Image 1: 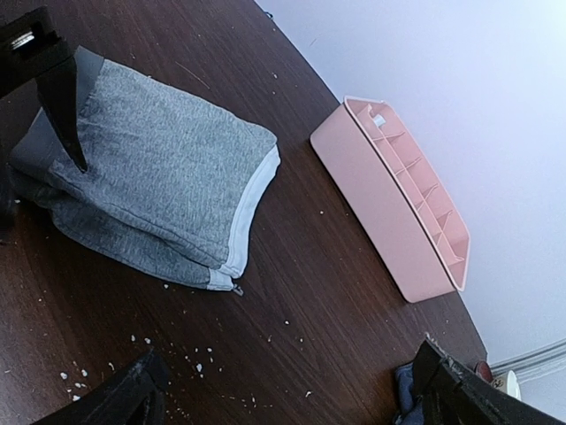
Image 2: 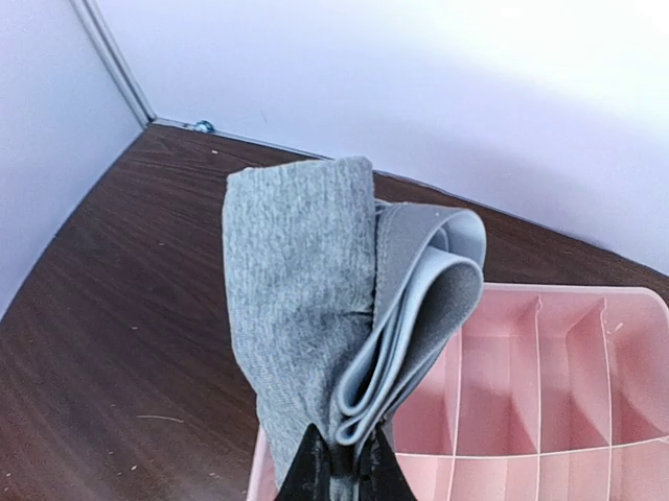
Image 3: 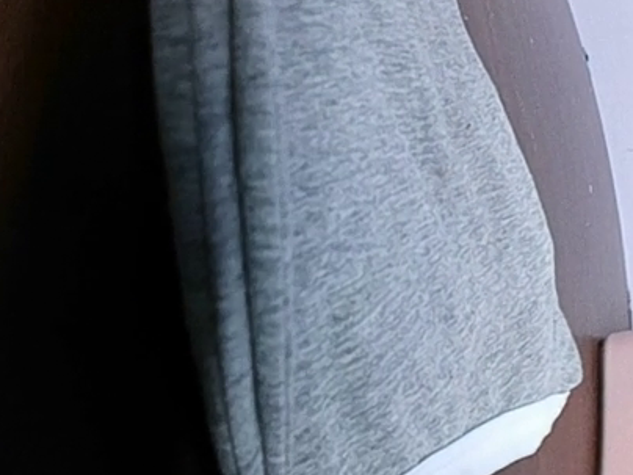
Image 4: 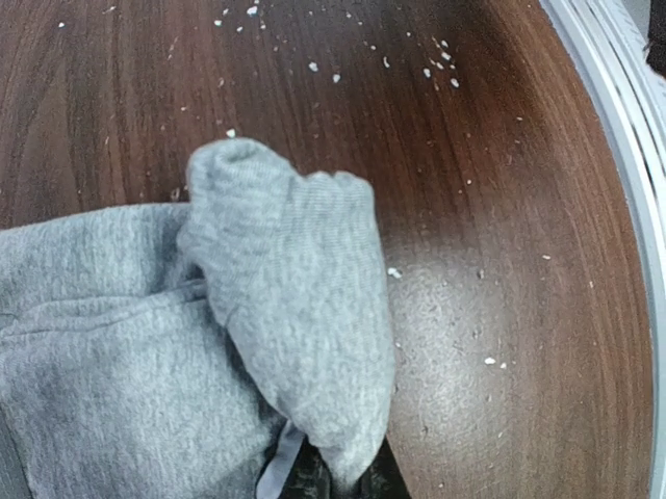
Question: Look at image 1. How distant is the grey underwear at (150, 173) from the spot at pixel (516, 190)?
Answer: Approx. 591 mm.

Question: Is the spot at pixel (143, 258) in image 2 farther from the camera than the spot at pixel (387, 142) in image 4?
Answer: Yes.

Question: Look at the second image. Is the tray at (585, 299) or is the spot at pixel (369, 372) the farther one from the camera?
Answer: The tray at (585, 299).

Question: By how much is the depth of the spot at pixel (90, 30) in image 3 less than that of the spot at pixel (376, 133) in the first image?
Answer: 365 mm.

